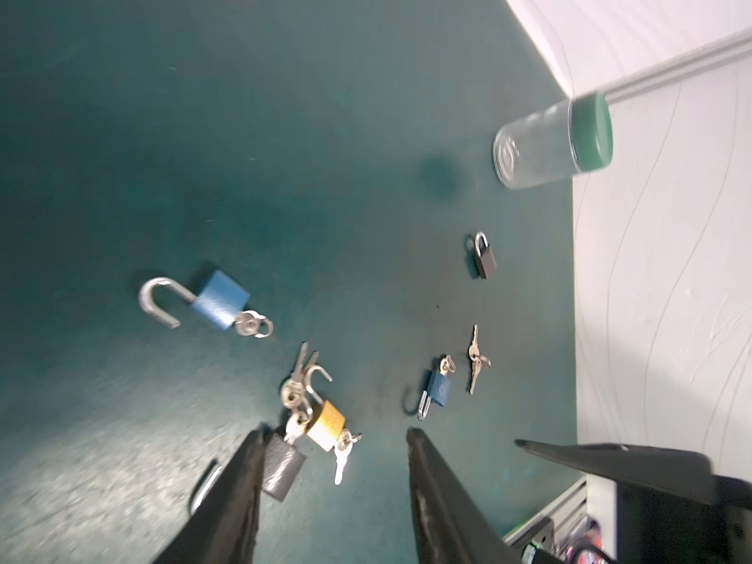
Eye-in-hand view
From the camera's view, is the claim 'the green lid is not left of the large blue padlock at 222,298' mistaken?
no
Someone directly behind the camera, looking where it looks, wants to face the green lid. Should they turn right or left?
right
Measuring distance in pixels from the image's bottom edge, which of the green lid or the small black padlock at 485,261 is closer?
the small black padlock
Which direction, right or left, in the image should the small black padlock at 485,261 be carried to place it onto the brass padlock at 325,427?
left
Suppose the camera faces due south. Is the brass padlock at 325,427 on the east or west side of the small black padlock at 485,261?
east
